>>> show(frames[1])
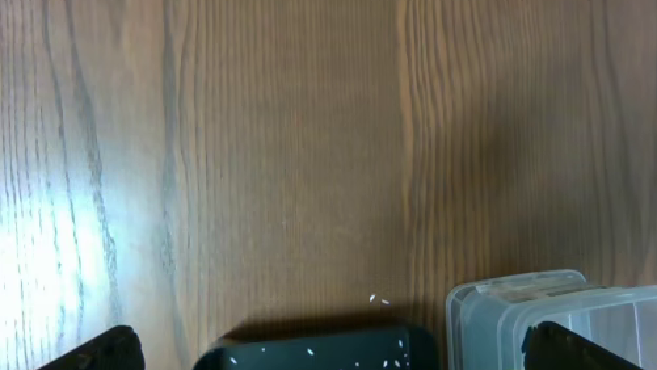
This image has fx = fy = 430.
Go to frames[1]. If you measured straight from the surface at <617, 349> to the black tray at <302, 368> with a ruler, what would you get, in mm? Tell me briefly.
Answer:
Straight line: 260 millimeters.
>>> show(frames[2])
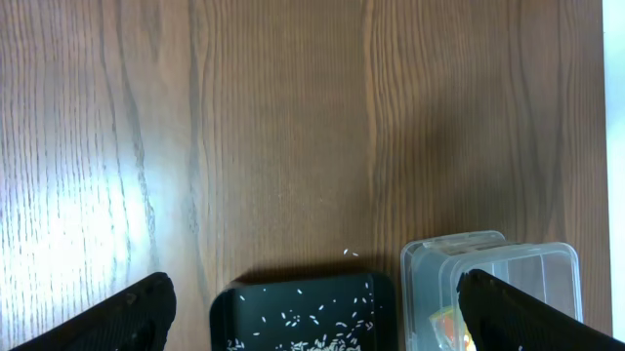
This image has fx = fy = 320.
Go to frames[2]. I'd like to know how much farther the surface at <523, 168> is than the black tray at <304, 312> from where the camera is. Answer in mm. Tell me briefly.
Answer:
By about 63 millimeters.
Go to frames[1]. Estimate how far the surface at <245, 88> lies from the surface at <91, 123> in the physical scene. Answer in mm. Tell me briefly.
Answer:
~120 millimeters
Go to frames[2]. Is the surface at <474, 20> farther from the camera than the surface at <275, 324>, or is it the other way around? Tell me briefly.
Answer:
The surface at <474, 20> is deeper.
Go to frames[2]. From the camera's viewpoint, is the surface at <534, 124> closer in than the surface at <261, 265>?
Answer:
No.
